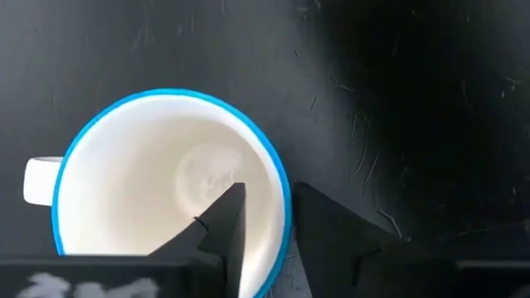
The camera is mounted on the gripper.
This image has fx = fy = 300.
Q1. If the white mug and the handle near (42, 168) swapped places, which way would the handle have to move across the image, left or right? Format: JSON
A1. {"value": "right"}

Q2. With the camera held level facing north, which way from centre lies the white mug, west or east? Format: JSON
A2. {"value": "west"}

Q3. From the camera's view, to sweep the handle away from the gripper, do you sweep to the left? Format: JSON
A3. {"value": "yes"}

